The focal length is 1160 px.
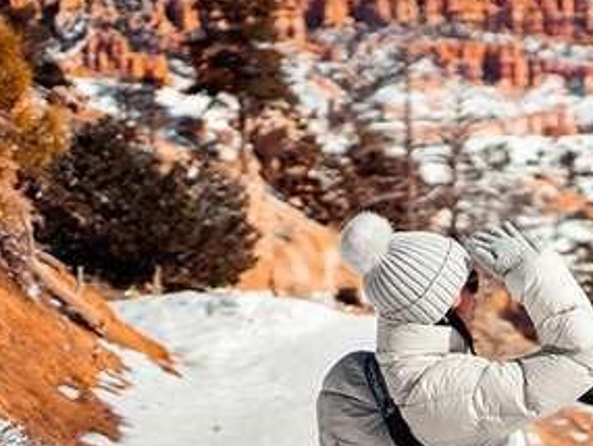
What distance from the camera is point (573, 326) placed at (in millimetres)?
3269

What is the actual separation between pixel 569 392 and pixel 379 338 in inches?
24.3

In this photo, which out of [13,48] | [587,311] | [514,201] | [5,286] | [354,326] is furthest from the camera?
[514,201]

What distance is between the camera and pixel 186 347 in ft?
43.9

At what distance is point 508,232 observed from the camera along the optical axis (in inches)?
136

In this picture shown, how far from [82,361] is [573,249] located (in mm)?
24172

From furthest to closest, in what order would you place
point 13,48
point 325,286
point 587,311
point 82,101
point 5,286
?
point 82,101
point 325,286
point 5,286
point 13,48
point 587,311

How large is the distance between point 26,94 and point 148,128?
19694 mm

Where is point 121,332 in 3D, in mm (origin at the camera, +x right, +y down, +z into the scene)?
(-1818, 1157, 12587)

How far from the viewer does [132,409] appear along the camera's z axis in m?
10.6

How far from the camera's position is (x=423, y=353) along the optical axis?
135 inches

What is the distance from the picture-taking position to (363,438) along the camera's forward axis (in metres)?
3.64

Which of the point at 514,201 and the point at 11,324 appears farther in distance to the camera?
the point at 514,201

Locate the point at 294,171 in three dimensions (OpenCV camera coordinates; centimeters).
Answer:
(-3, -140, 3221)

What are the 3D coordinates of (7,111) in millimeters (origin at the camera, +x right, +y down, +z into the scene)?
(-2128, -827, 9030)

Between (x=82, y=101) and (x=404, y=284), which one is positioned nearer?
(x=404, y=284)

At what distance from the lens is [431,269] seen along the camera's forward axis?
135 inches

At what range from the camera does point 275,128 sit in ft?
114

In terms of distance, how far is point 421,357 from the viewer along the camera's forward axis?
11.3 feet

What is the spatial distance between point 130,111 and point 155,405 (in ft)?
70.2

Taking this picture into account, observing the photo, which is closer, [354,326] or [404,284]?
[404,284]

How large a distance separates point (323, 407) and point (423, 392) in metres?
0.51

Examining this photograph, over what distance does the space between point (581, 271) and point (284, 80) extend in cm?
949
